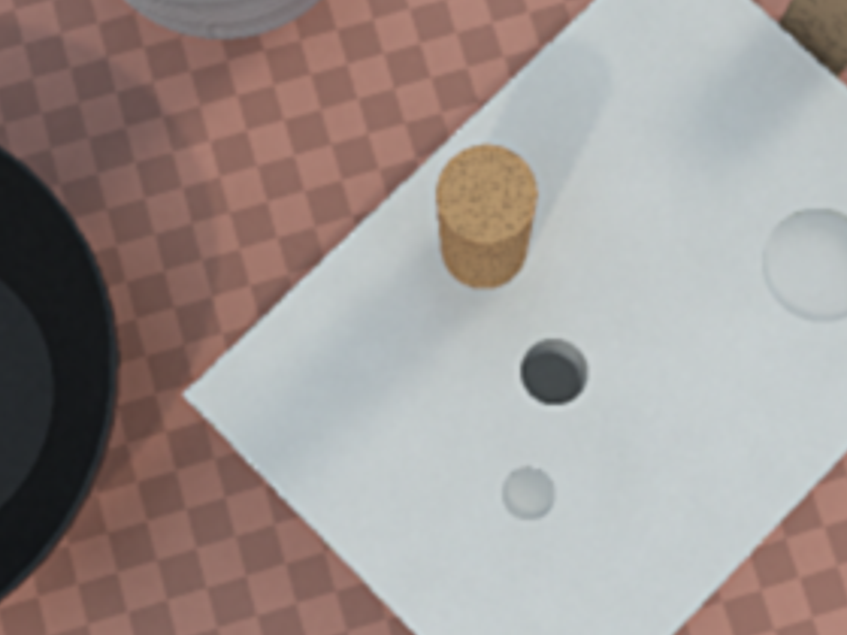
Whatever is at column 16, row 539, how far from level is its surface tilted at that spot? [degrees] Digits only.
49
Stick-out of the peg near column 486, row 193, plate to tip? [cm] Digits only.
5
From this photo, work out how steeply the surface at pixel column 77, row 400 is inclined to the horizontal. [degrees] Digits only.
46
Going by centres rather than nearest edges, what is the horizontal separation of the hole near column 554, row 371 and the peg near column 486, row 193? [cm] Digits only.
4
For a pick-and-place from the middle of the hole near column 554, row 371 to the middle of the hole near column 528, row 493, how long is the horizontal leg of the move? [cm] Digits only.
3
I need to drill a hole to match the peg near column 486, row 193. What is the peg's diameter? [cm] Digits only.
2
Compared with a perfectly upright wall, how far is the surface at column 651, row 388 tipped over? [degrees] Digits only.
90
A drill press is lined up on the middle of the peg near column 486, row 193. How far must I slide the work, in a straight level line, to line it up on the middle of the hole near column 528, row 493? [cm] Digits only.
6
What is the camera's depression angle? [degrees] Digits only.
80
